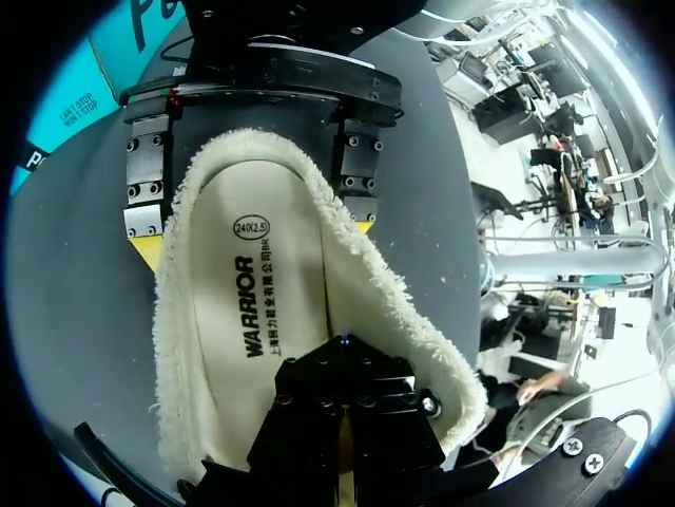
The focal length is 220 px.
[request] What's the depth of the printed insole seen at <253, 306> in this frame?
[A] 20 cm
[B] 10 cm
[C] 38 cm
[reply] [B] 10 cm
[request] Find the distance between pixel <461, 286> and the camera.
[A] 51 cm
[B] 20 cm
[C] 12 cm
[D] 32 cm
[reply] [B] 20 cm
[request] Need depth of pixel <211, 300> from the camera.
[A] 9 cm
[B] 18 cm
[reply] [A] 9 cm
